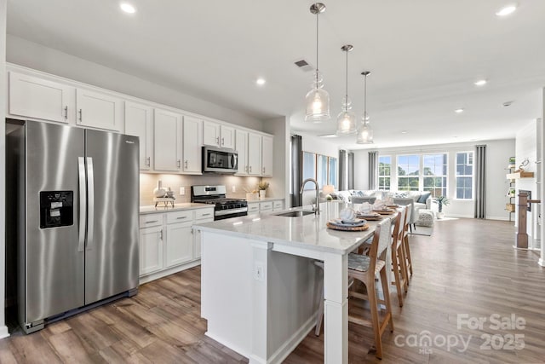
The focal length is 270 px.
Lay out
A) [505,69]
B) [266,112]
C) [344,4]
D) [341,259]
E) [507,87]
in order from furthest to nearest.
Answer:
[266,112] > [507,87] > [505,69] > [344,4] > [341,259]

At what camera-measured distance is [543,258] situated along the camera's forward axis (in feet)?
12.5

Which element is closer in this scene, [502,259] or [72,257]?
[72,257]

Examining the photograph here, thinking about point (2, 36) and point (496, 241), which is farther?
point (496, 241)

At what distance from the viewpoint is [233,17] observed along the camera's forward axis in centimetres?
224

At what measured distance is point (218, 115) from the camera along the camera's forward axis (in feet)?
15.9

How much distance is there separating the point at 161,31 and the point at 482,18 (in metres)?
2.75

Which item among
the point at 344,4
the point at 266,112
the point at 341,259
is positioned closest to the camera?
the point at 341,259

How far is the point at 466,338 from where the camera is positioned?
2094 mm

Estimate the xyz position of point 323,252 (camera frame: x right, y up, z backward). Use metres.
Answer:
(0.28, -0.39, -1.49)

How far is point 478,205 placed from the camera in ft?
28.8

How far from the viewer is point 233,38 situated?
8.42 ft

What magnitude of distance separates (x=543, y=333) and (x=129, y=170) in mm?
3976

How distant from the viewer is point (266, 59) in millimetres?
2980

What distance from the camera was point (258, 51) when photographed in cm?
281

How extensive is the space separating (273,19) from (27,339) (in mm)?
3202

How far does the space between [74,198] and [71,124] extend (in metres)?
0.87

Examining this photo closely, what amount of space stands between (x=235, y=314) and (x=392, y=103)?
426 cm

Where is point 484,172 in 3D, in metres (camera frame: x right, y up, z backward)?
(6.88, 0.30, -8.68)

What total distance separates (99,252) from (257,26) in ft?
8.36

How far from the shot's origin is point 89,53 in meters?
2.89

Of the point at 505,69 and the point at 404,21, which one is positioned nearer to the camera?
the point at 404,21

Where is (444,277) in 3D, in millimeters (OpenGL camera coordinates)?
(2176, -1209, -3383)
